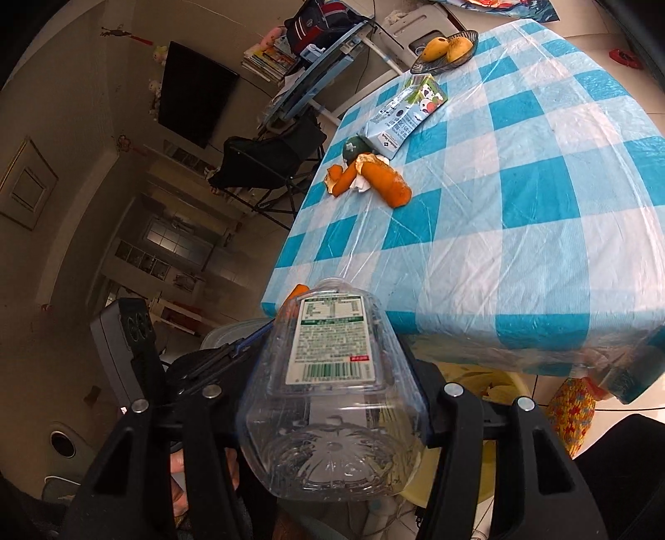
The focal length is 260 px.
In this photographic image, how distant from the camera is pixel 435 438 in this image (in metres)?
0.06

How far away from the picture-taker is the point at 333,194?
0.34 meters

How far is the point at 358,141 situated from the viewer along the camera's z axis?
28.0 cm

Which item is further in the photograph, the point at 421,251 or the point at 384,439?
the point at 421,251

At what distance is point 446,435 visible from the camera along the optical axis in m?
0.06

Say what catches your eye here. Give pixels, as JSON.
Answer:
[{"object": "knitted cushion", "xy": [570, 411]}, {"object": "clear empty plastic bottle", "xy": [328, 374]}]

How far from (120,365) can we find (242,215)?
3783 mm

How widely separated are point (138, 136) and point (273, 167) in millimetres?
2803

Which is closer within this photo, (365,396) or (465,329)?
(365,396)

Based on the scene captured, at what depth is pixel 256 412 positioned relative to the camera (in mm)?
67

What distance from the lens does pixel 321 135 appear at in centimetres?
110.4

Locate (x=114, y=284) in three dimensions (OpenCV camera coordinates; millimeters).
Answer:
(-3899, 105, 3333)

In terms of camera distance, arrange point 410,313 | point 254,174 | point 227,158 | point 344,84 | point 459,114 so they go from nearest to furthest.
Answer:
point 410,313, point 459,114, point 227,158, point 254,174, point 344,84

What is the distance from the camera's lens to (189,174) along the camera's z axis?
3.04 metres

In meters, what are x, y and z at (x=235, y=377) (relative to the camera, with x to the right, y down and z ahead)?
(-0.036, 0.036, 0.084)

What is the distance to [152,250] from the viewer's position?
3.68 metres

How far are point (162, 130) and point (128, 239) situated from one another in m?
2.35

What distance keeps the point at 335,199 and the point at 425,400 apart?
1.017ft
